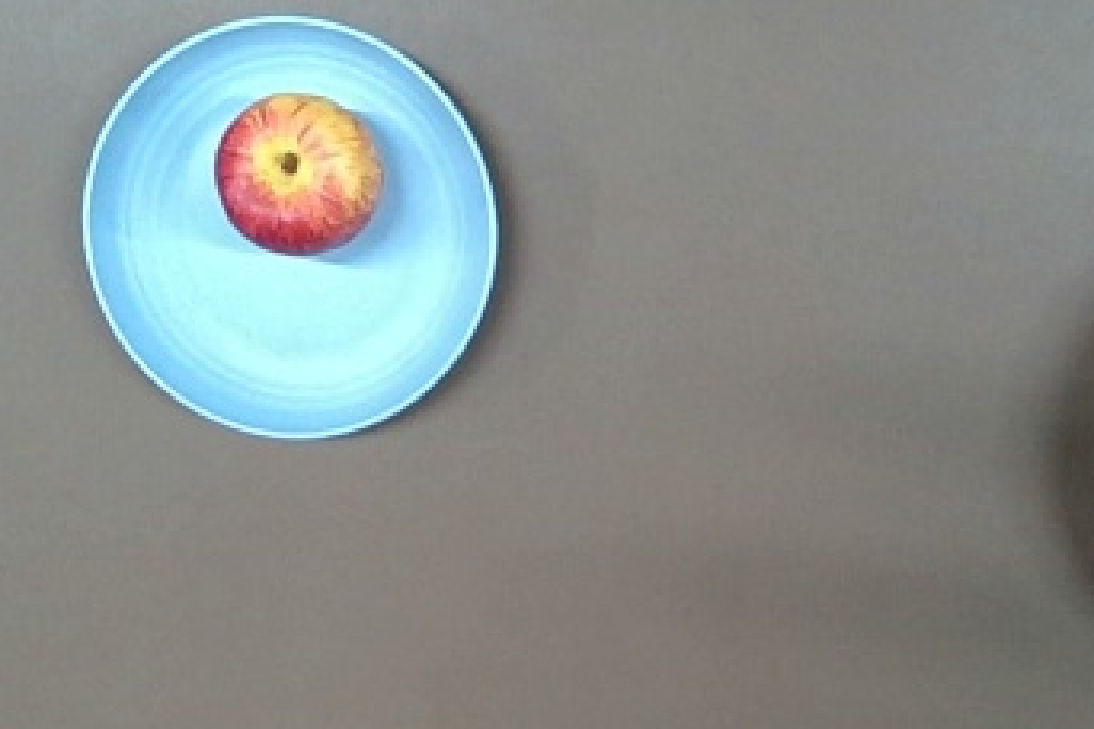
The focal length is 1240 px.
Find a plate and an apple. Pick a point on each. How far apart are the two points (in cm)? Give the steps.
Plate: pixel (225, 324), depth ~ 60.7 cm
Apple: pixel (295, 171), depth ~ 53.8 cm
Offset across the image ~ 7.8 cm
Depth offset = 60.7 - 53.8 = 6.9 cm
Total distance = sqrt(offset across the image**2 + depth offset**2) = sqrt(7.8**2 + 6.9**2) = 10.4 cm
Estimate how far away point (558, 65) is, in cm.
58.3
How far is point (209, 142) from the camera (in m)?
0.592
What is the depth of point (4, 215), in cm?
61.0
